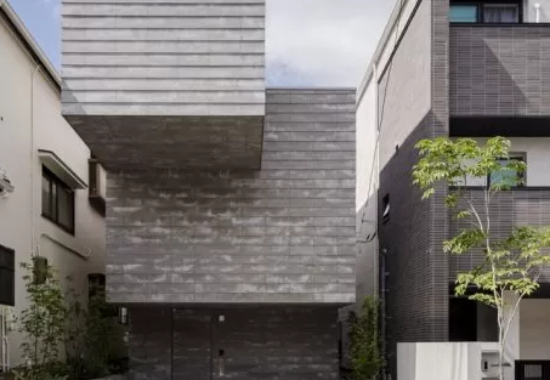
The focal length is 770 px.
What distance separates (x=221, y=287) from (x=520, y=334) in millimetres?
5973

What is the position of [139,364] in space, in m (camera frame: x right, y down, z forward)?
(-3.10, 3.94, 17.72)

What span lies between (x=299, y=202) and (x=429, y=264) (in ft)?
9.94

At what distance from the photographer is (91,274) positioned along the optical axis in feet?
67.0

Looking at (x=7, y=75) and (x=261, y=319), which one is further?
(x=261, y=319)

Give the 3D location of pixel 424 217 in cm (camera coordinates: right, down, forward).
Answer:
(261, 47, 1360)

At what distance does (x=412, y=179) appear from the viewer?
14597 millimetres

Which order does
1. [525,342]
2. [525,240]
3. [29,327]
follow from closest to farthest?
1. [525,240]
2. [29,327]
3. [525,342]

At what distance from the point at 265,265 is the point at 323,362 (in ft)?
13.3

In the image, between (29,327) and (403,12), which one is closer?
(29,327)

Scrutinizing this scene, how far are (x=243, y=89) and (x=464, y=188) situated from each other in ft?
14.2

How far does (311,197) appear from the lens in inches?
593

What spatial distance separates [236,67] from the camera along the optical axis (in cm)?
1134

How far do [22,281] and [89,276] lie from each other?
5.74 m

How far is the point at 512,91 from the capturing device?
13.6 m

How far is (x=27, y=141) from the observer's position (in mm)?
15210

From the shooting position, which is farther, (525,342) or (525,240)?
(525,342)

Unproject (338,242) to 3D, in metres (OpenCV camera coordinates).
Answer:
(1.22, 0.99, 15.07)

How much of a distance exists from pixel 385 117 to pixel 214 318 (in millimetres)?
6165

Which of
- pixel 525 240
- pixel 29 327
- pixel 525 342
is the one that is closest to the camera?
pixel 525 240

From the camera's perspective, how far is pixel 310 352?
1792 centimetres

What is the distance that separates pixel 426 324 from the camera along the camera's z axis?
44.0ft

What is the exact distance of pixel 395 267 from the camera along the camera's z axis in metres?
16.6
